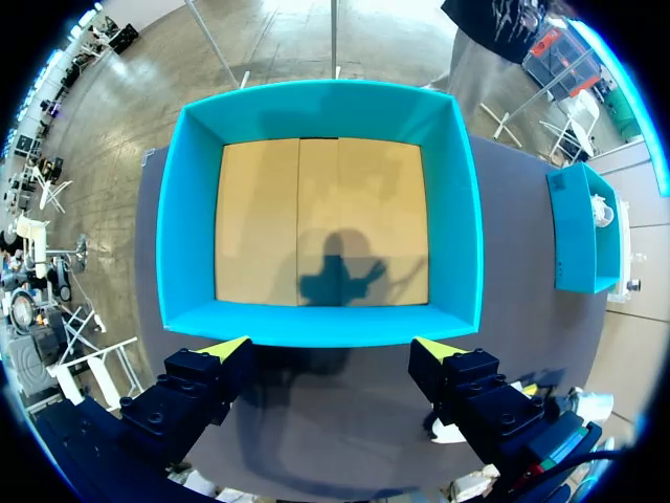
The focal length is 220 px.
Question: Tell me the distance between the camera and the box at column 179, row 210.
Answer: 239 mm

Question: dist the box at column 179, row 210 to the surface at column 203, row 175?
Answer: 84 mm

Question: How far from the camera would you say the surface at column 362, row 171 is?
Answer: 340 mm

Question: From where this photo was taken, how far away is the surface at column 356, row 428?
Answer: 342 mm

